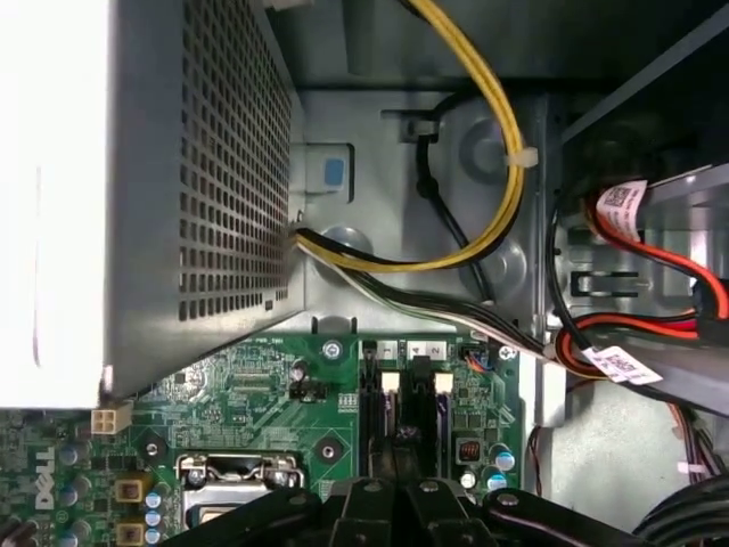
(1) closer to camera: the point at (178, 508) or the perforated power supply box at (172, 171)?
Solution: perforated power supply box at (172, 171)
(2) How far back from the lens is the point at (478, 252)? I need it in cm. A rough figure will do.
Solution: 15
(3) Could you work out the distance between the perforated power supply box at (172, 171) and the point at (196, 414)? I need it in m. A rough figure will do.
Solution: 0.15
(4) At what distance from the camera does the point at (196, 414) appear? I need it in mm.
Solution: 191
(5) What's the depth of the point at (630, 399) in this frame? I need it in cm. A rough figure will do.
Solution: 21
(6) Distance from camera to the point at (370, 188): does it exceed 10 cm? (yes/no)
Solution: Yes
